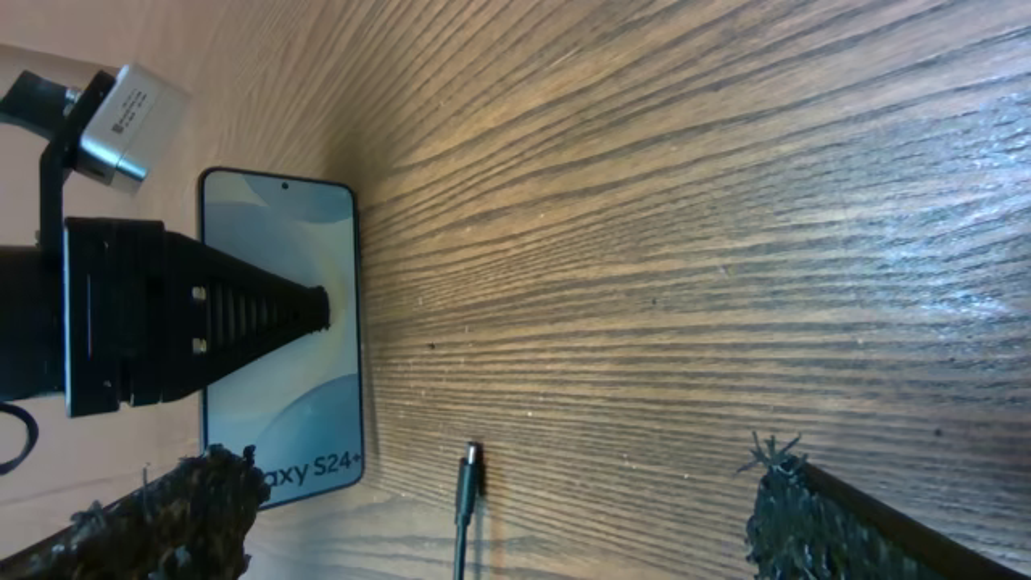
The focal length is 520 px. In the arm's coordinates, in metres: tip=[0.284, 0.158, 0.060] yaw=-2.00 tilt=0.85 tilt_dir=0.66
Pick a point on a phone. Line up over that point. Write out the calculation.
Phone: at (281, 408)
Spot straight below the gripper: (695, 400)
Gap right in the image ≈ -0.184 m
Gap up in the image ≈ -0.033 m
Image right, in the arm's axes = (cos(yaw), sin(yaw)) = (cos(-2.00), sin(-2.00)) = (-0.416, -0.909)
Image up, in the arm's axes = (-sin(yaw), cos(yaw)) = (0.909, -0.416)
Move = gap right × image right + gap up × image up = -0.184 × (-0.416, -0.909) + (-0.033) × (0.909, -0.416) = (0.047, 0.181) m
New position = tip + move = (0.284, 0.158) + (0.047, 0.181) = (0.331, 0.339) m
Distance to move = √(0.047² + 0.181²) = 0.187 m
Lined up already (within 0.02 m)? 0.187 ≥ 0.02, so no
